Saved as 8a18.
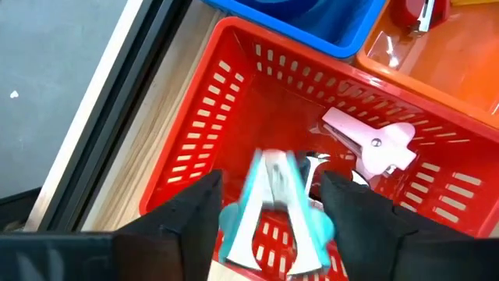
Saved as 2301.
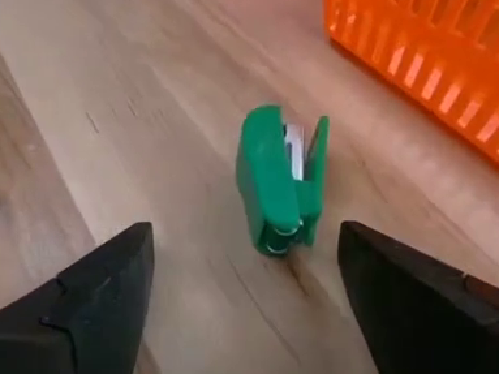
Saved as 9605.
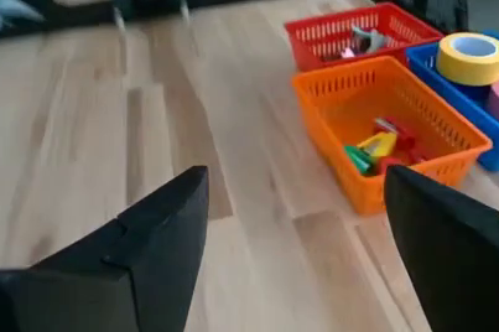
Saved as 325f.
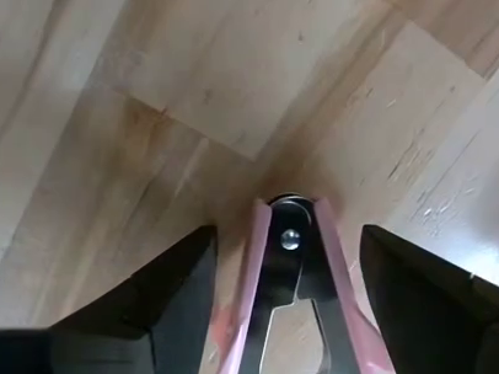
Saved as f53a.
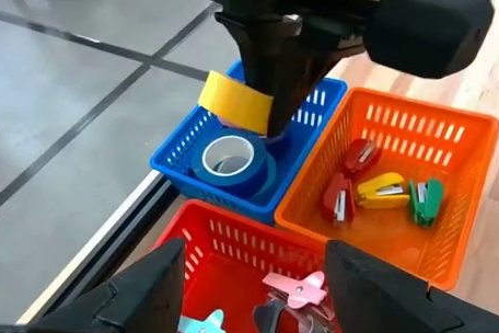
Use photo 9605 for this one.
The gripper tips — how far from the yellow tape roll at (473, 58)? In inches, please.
About 12.7 in
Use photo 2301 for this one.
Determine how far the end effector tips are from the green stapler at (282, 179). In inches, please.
About 0.7 in
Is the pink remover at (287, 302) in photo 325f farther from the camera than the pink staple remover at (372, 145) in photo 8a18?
No
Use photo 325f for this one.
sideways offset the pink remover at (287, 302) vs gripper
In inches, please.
0.1 in left
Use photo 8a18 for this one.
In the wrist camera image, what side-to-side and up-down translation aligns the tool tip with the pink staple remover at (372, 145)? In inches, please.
2.1 in right and 0.4 in up
